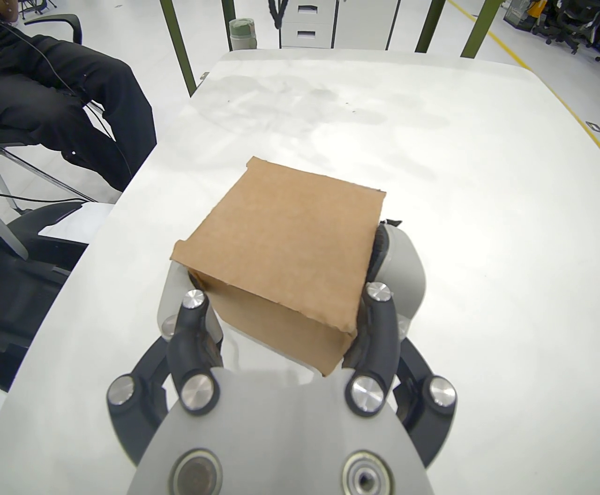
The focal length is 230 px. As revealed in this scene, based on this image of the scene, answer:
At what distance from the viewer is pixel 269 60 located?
1.342 feet

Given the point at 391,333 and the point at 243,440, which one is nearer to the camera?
the point at 243,440

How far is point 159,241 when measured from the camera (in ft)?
0.694

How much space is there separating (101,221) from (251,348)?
0.574 m

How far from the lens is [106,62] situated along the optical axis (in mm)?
673

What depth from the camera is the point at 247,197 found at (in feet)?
0.394

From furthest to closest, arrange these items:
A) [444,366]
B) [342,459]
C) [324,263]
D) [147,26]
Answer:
[147,26] → [444,366] → [324,263] → [342,459]

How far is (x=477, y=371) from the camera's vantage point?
0.138 m

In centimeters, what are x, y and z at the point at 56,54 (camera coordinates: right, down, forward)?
(-72.9, -57.5, 62.7)

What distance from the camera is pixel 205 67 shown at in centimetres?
171.0

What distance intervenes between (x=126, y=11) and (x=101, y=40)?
0.848 m

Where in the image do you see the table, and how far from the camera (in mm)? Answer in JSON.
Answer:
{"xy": [329, 102], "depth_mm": 317}

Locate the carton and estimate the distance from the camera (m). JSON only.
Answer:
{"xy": [290, 243], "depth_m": 0.101}

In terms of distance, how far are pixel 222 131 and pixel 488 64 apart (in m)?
0.503

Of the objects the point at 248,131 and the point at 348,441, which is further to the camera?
the point at 248,131

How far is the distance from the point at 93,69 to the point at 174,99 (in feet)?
3.090

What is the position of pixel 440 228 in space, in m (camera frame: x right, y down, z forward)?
(0.138, -0.007, 0.197)

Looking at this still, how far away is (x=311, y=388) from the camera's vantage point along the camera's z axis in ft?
0.189

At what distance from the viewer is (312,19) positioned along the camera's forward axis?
4.025 feet
